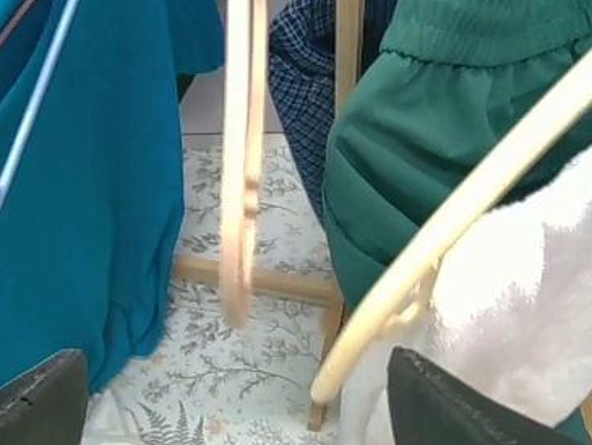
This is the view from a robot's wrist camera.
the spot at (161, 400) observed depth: 625 mm
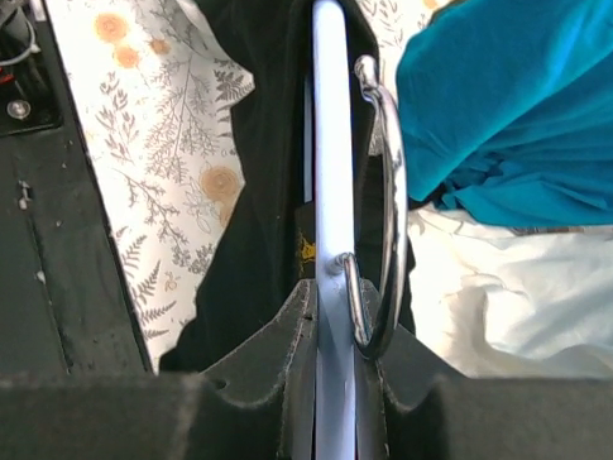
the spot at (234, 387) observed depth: 73 mm
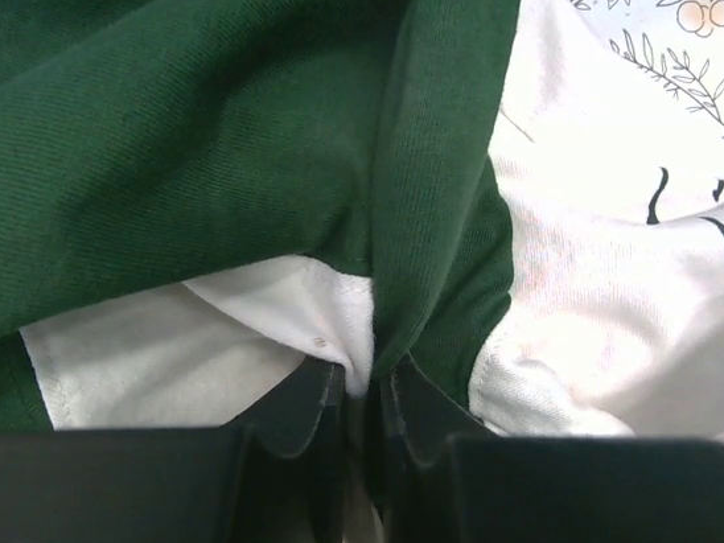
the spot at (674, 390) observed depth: 138 mm
